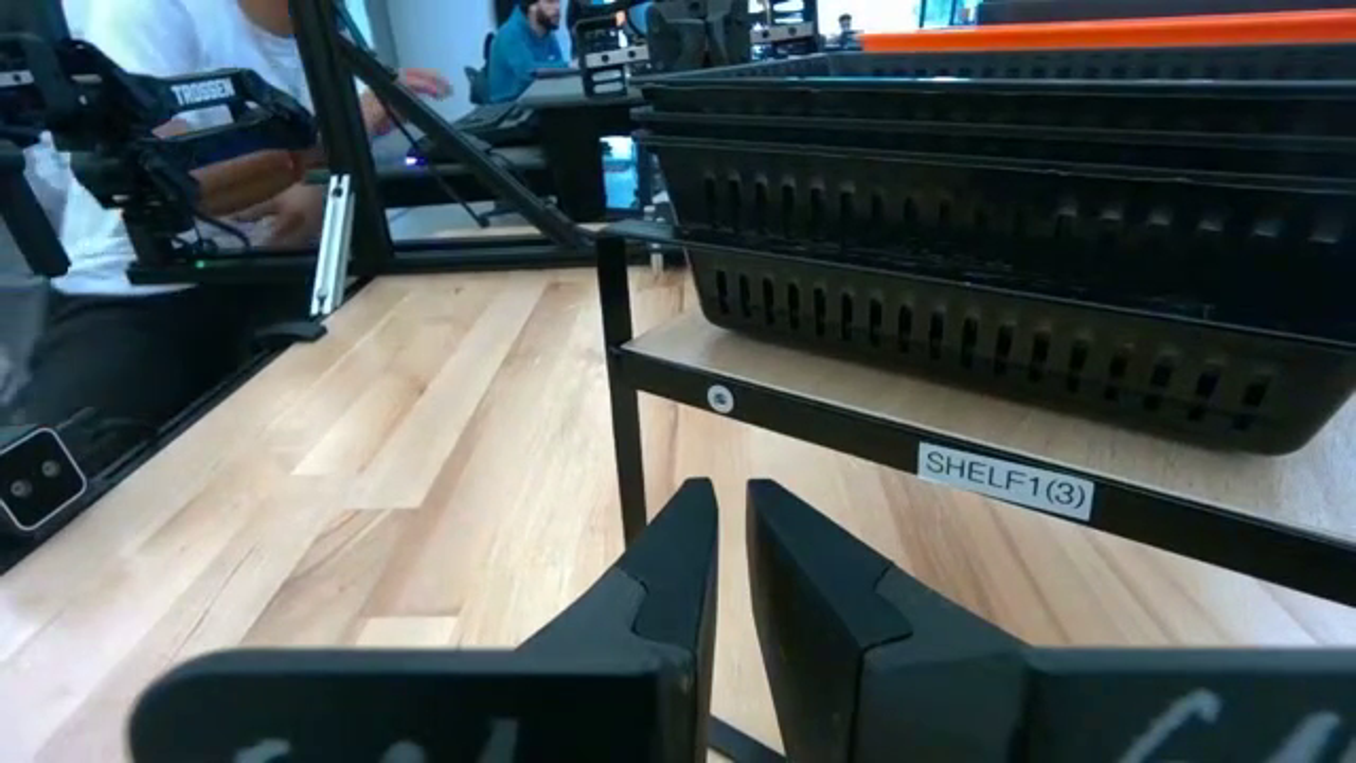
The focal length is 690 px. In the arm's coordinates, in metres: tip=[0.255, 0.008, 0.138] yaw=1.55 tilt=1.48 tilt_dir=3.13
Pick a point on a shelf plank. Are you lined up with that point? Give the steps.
Shelf plank: at (1293, 488)
Where the gripper would land if it went straight down: below the image
Offset right in the image ≈ 0.103 m
Offset up in the image ≈ 0.014 m
Image right, in the arm's axes = (cos(yaw), sin(yaw)) = (cos(1.55), sin(1.55)) = (0.021, 1.000)
Image up, in the arm's axes = (-sin(yaw), cos(yaw)) = (-1.000, 0.021)
Move = offset right × image right + offset up × image up = 0.103 × (0.021, 1.000) + 0.014 × (-1.000, 0.021) = (-0.012, 0.103) m
New position = tip + move = (0.255, 0.008) + (-0.012, 0.103) = (0.243, 0.111) m
Length of the move = √((-0.012)² + 0.103²) = 0.104 m
Lined up (within 0.02 m)? 0.104 ≥ 0.02, so no
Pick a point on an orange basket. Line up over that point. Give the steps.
Orange basket: at (1217, 30)
Where the gripper would land if it went straight down: below the image
Offset right in the image ≈ 0.145 m
Offset up in the image ≈ 0.128 m
Image right, in the arm's axes = (cos(yaw), sin(yaw)) = (cos(1.55), sin(1.55)) = (0.021, 1.000)
Image up, in the arm's axes = (-sin(yaw), cos(yaw)) = (-1.000, 0.021)
Move = offset right × image right + offset up × image up = 0.145 × (0.021, 1.000) + 0.128 × (-1.000, 0.021) = (-0.125, 0.148) m
New position = tip + move = (0.255, 0.008) + (-0.125, 0.148) = (0.130, 0.156) m
Length of the move = √((-0.125)² + 0.148²) = 0.194 m
Lined up before the move (within 0.02 m)? 0.194 ≥ 0.02, so no
